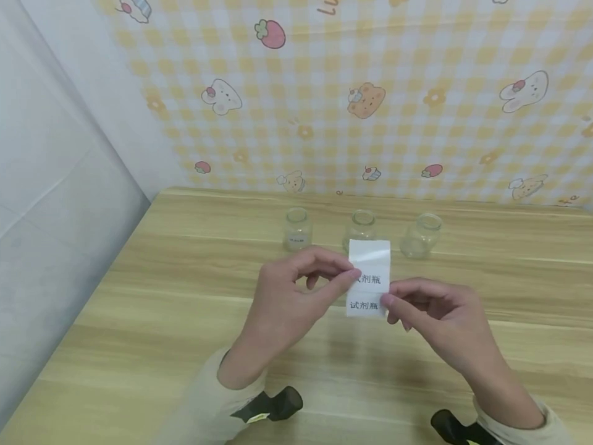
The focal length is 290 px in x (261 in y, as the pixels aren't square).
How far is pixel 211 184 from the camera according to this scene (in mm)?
707

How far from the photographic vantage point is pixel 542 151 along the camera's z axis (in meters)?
0.536

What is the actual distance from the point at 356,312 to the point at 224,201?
0.494m

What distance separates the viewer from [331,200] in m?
0.689

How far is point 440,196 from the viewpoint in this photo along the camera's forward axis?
2.136 ft

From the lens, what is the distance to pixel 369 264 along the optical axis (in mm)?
295

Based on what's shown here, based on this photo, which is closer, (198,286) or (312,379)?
(312,379)

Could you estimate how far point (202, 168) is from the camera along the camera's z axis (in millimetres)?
673

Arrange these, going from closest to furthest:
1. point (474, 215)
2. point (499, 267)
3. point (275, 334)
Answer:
point (275, 334) → point (499, 267) → point (474, 215)

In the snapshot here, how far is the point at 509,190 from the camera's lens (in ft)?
2.018

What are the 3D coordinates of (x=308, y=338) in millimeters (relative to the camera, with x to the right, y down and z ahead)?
(20, 206, 460)

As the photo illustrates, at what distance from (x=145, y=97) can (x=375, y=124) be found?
0.431 meters

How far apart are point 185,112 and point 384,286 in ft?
1.656

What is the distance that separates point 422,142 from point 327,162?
19.3 centimetres

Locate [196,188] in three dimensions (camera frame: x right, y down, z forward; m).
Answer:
(-0.246, -0.093, 0.717)

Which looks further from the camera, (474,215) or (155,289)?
(474,215)

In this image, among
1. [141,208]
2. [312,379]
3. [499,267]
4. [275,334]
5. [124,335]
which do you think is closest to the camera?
[275,334]

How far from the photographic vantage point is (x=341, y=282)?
277mm

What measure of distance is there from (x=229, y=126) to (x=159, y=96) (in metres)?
0.133

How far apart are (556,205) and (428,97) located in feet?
1.389

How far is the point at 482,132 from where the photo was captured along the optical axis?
517 millimetres

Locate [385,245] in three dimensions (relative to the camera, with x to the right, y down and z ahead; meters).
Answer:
(0.093, 0.026, 0.299)
